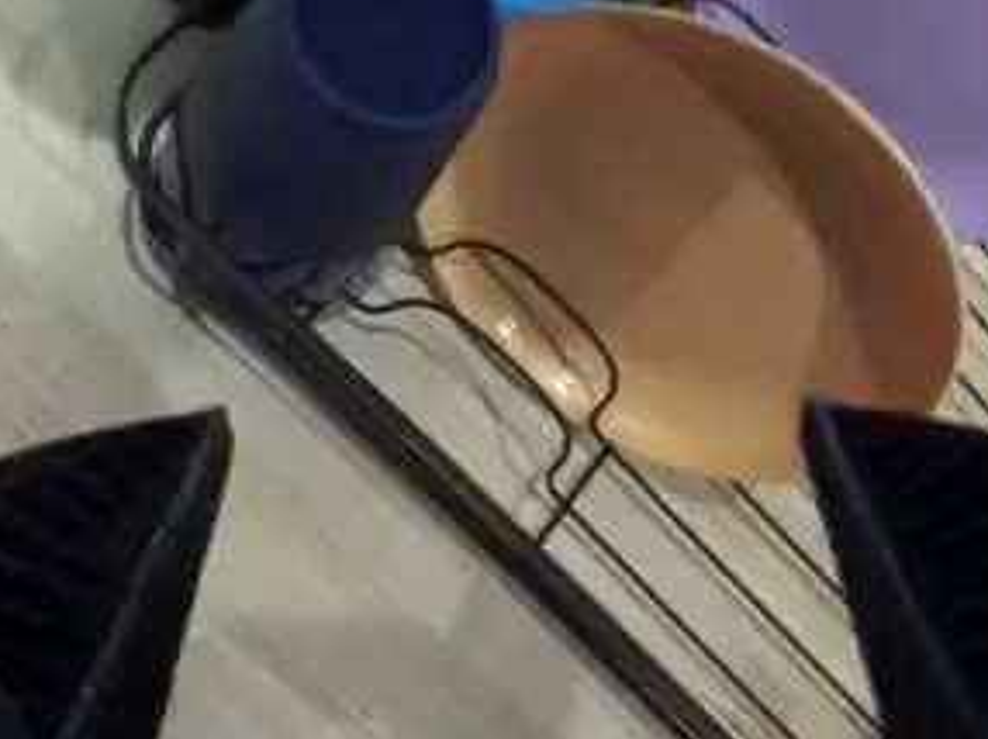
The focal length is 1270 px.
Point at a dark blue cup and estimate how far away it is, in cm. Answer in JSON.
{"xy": [340, 84], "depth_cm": 27.3}
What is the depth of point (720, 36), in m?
0.316
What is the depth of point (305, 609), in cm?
41.2
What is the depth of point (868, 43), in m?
0.461
